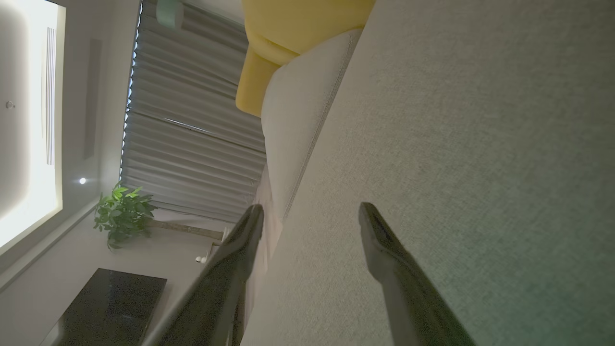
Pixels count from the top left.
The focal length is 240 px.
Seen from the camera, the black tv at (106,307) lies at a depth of 85.5 in.
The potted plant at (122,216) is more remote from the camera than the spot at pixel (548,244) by 109.9 in.
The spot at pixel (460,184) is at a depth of 5.3 in.
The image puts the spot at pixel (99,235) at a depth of 116.4 in.
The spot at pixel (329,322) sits 8.4 in from the camera.
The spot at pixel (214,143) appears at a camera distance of 141.9 in.
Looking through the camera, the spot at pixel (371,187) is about 8.1 in away.
